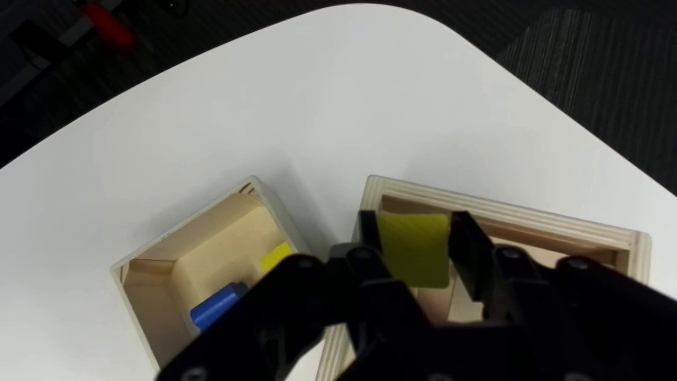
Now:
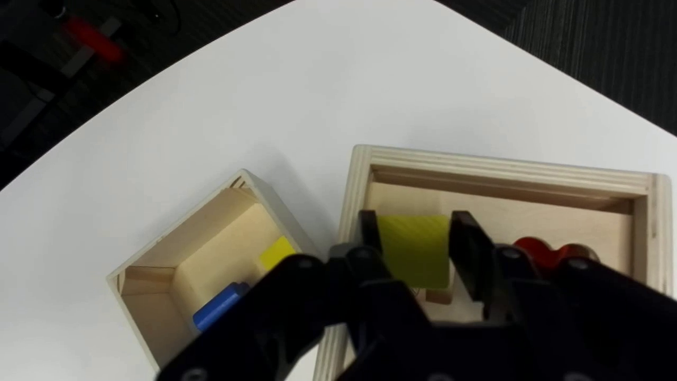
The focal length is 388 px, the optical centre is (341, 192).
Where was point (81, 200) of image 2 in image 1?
[84, 185]
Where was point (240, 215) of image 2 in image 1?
[243, 216]
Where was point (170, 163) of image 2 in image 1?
[176, 158]
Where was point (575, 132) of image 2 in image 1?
[567, 170]
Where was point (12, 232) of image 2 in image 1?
[11, 209]
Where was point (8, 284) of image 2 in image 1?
[4, 262]
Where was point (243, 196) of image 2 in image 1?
[249, 200]
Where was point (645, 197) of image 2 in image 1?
[627, 251]
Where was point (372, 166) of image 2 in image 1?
[384, 196]
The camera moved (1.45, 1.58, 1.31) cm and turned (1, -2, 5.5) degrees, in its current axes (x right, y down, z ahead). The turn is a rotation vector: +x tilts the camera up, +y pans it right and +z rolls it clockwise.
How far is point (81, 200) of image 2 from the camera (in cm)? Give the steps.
Match in image 1: (84, 185)
Lens distortion: small
Corrected for the turn = (84, 185) rotated by (-1, 2, -5.5) degrees = (104, 215)
Shift in x = 104 - 81 = 23 px
Pixels from centre = 104 - 341 = -237 px
Depth = (focal length × move right - pixels from centre × move ahead) / shift = (388 × 1.45 - (-237) × 1.31) / 23 = (562.6 - (-310.47)) / 23 = 873.07 / 23 = 38.0 cm
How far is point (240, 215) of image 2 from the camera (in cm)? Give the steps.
Match in image 1: (243, 216)
Lens distortion: small
Corrected for the turn = (243, 216) rotated by (-1, 2, -5.5) degrees = (260, 231)
Shift in x = 260 - 240 = 20 px
Pixels from centre = 260 - 341 = -81 px
Depth = (focal length × move right - pixels from centre × move ahead) / shift = (388 × 1.45 - (-81) × 1.31) / 20 = (562.6 - (-106.11)) / 20 = 668.71 / 20 = 33.4 cm
